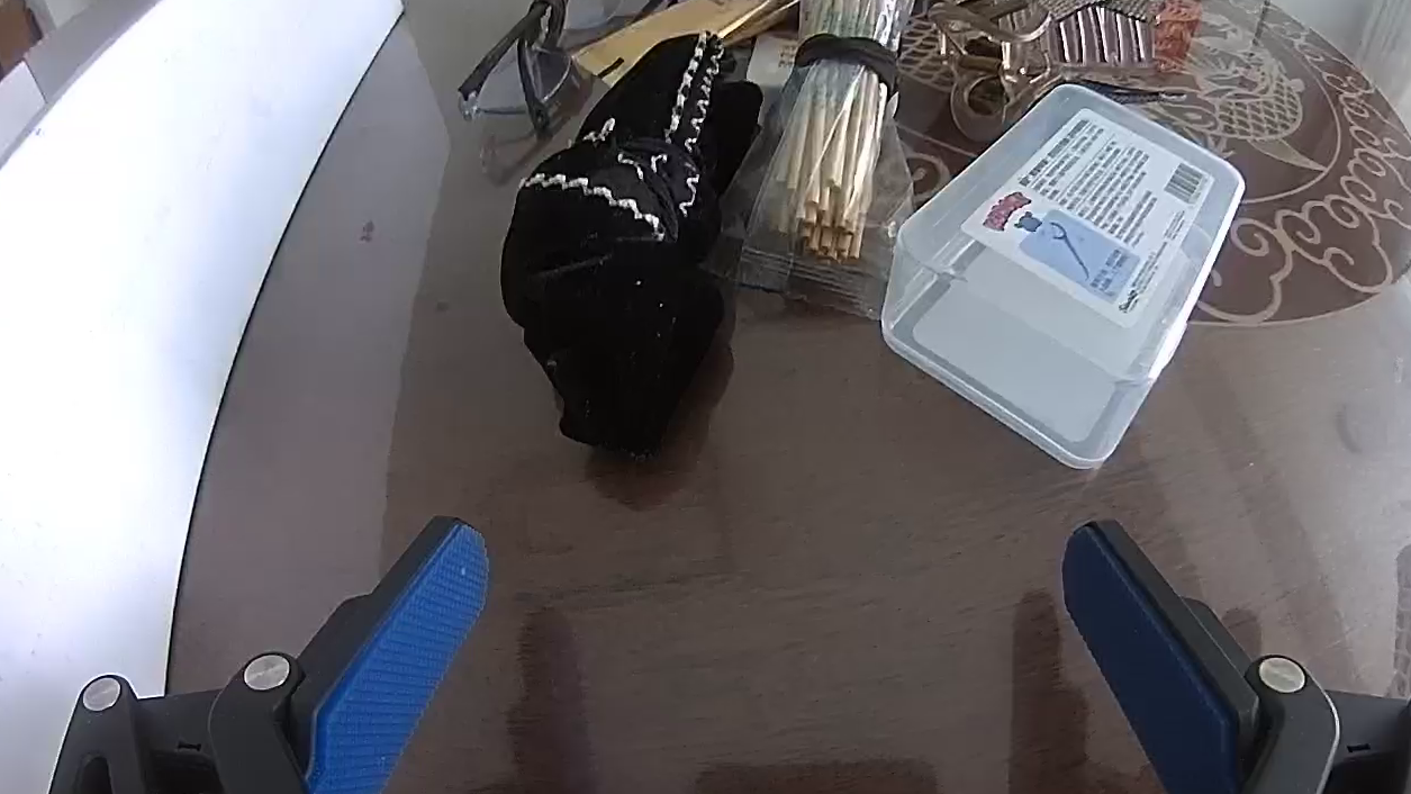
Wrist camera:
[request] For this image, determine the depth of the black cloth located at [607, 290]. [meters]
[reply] The camera sees the black cloth located at [607, 290] at a depth of 0.132 meters.
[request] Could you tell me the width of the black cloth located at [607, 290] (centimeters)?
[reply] The span of the black cloth located at [607, 290] from edge to edge is 4.4 centimeters.
